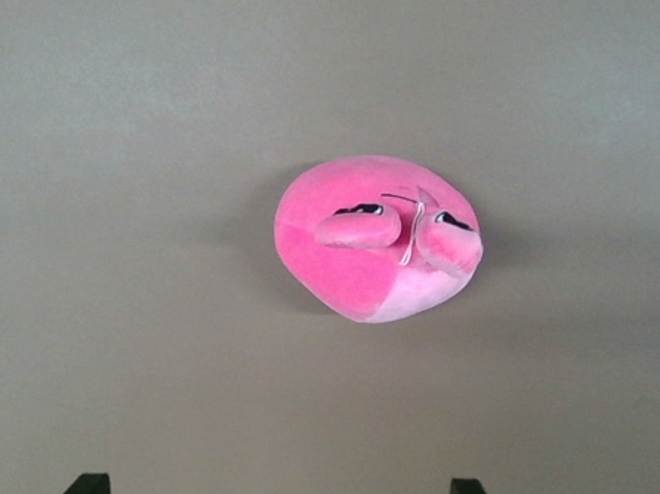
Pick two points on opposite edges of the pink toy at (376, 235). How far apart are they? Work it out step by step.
Real size ≈ 14.4 cm
Opposite edges: (317, 295), (436, 176)
Size in pixels = √((436 - 317)² + (295 - 176)²) = 168 px
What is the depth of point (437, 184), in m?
0.494
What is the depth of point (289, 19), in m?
0.525
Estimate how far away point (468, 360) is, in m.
0.601
